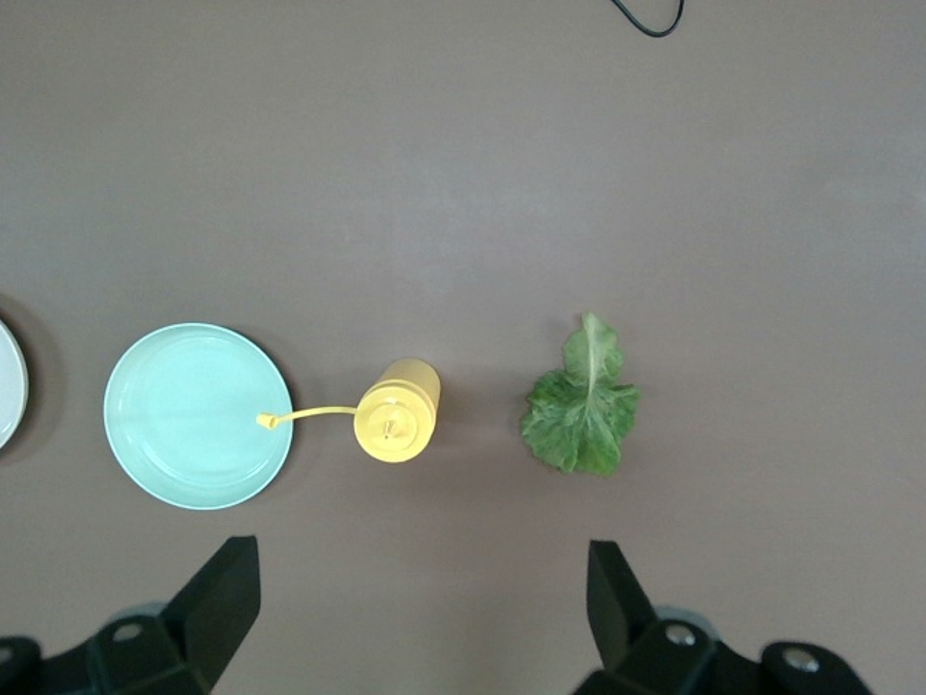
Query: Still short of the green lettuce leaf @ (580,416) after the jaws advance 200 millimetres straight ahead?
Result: Yes
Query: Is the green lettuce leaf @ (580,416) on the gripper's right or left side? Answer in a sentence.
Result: In the photo, the green lettuce leaf @ (580,416) is found to the right of the gripper.
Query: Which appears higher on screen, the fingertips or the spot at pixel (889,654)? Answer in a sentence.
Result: The fingertips are higher in the 2D image.
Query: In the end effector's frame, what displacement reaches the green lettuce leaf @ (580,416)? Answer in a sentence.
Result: The gripper should go 134 millimetres to the right, 59 millimetres down and 417 millimetres forward.
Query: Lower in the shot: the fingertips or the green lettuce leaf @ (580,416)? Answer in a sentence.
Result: The fingertips are lower in the shot.
